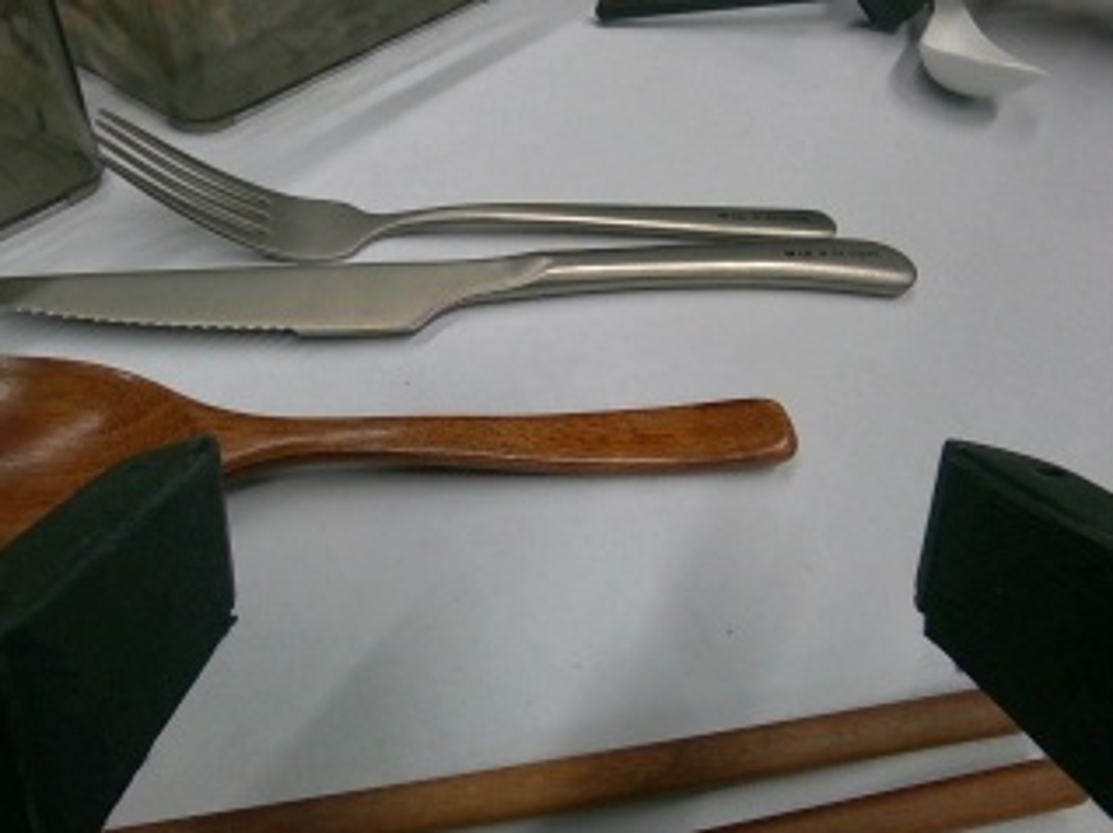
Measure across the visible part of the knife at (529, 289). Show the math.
Actual span ≈ 21.2 cm
Edge pixels: (34, 313), (915, 271)
Span in the image = sqrt((915 - 34)^2 + (313 - 271)^2) = 882 px
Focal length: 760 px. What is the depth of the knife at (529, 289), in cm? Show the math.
Depth = focal length * actual span / span in the image = 760 * 21.2 / 882 = 18.3 cm
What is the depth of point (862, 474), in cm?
16.2
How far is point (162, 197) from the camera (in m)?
0.169
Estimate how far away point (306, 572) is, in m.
0.132
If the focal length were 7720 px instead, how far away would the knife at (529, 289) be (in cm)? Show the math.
Depth = focal length * actual span / span in the image = 7720 * 21.2 / 882 = 185.6 cm
